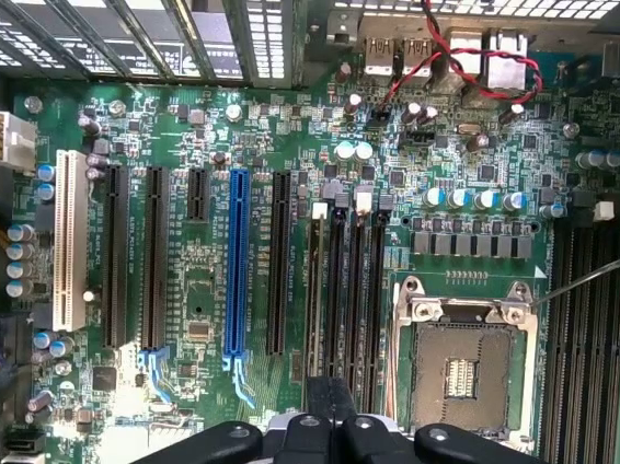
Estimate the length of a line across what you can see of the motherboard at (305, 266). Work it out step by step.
Actual size ≈ 27.1 cm
Endpoints: (13, 290), (556, 247)
Size in pixels = sqrt((556 - 13)^2 + (290 - 247)^2) = 545 px
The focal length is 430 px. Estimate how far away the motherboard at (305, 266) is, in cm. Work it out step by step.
Depth = focal length * actual size / size in pixels = 430 * 27.1 / 545 = 21.4 cm
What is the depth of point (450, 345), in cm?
21.9
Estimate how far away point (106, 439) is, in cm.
21.9
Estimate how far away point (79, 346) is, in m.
0.22
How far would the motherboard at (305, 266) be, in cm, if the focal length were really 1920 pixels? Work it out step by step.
Depth = focal length * actual size / size in pixels = 1920 * 27.1 / 545 = 95.5 cm
